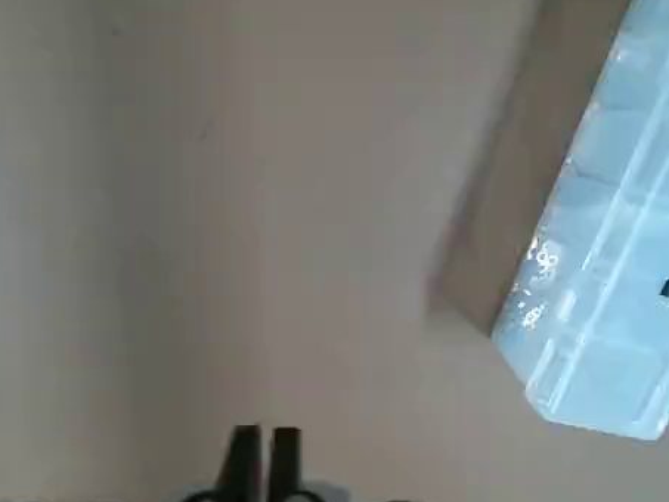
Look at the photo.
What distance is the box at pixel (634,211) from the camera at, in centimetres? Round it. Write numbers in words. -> forty-one centimetres
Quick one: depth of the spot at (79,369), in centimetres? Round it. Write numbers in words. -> fifty-one centimetres
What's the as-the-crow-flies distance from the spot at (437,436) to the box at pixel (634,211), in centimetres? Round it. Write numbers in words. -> twenty-eight centimetres
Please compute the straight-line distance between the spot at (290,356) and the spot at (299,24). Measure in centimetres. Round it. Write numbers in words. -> twenty-nine centimetres
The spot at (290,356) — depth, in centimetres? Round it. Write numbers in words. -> fifty-three centimetres
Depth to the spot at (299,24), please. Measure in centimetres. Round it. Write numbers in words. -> forty-four centimetres
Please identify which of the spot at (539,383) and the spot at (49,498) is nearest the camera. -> the spot at (539,383)
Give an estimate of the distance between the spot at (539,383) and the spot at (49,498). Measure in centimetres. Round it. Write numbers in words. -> forty-seven centimetres
